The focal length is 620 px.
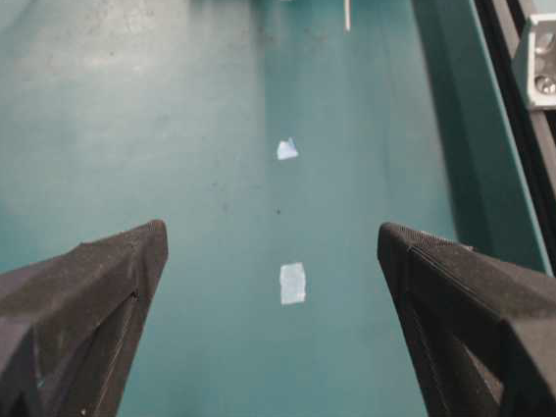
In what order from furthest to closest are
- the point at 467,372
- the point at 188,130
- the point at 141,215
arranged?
the point at 188,130
the point at 141,215
the point at 467,372

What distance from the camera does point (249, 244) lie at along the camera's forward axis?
0.273 metres

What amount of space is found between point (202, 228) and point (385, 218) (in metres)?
0.080

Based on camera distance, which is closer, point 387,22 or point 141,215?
point 141,215

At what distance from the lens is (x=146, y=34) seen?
0.355 meters

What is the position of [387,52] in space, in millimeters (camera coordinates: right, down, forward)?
(59, -83, 343)

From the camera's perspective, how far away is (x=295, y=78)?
33.3cm

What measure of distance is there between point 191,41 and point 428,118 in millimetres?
135

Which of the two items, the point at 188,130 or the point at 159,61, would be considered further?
the point at 159,61

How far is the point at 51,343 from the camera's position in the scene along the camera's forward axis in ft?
0.327

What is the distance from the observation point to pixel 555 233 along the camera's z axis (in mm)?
239

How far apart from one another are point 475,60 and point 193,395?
0.224 m

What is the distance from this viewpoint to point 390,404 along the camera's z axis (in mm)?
232

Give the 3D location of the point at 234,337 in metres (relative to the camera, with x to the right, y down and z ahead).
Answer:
(-0.017, 0.051, 0.248)

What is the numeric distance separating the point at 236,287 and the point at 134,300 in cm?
11.6

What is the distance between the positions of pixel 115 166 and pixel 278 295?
104 mm

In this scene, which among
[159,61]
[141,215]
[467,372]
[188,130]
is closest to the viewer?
[467,372]

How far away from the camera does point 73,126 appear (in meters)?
0.316

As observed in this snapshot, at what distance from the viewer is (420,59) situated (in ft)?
1.113

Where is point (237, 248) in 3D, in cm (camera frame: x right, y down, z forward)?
(-1.7, 1.8, 27.2)

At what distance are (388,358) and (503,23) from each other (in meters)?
0.166

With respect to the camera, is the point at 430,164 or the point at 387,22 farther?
the point at 387,22

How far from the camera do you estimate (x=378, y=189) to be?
0.948 feet
